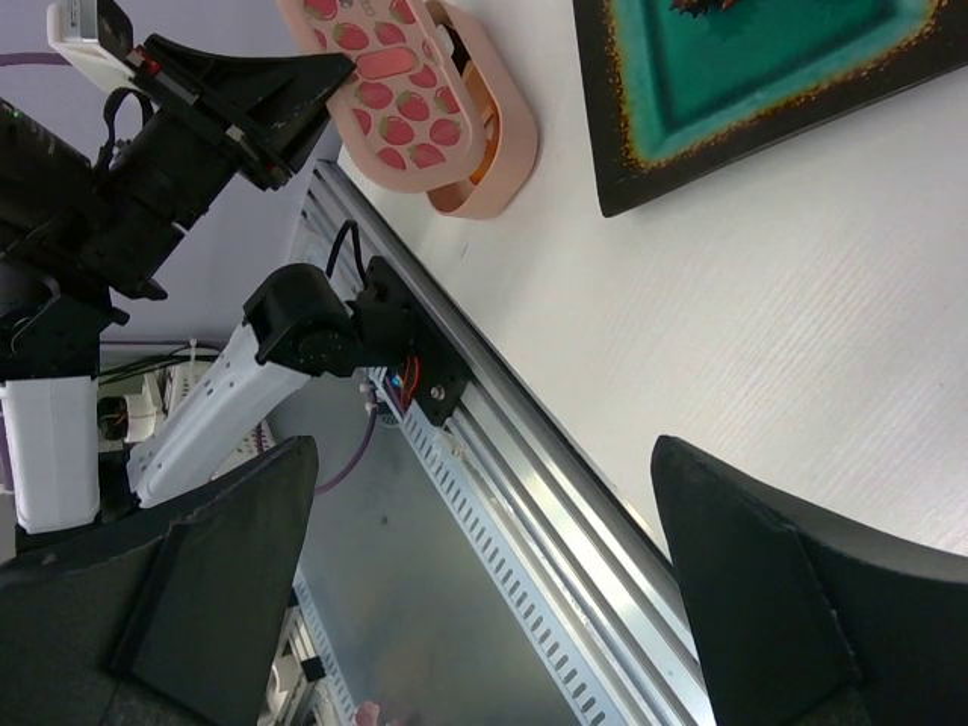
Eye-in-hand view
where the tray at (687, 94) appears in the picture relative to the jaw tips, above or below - Above.
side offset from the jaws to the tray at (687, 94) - 11.8 cm to the right.
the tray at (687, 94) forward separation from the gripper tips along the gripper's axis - 26.1 cm.
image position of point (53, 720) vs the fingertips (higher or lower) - Lower.
